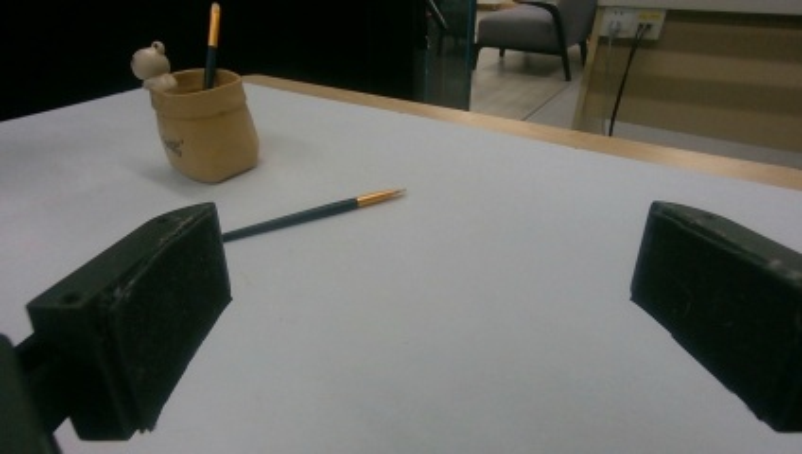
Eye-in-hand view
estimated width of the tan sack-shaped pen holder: 7.1 centimeters
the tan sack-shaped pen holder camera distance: 32.5 centimeters
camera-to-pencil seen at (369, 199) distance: 31.1 centimeters
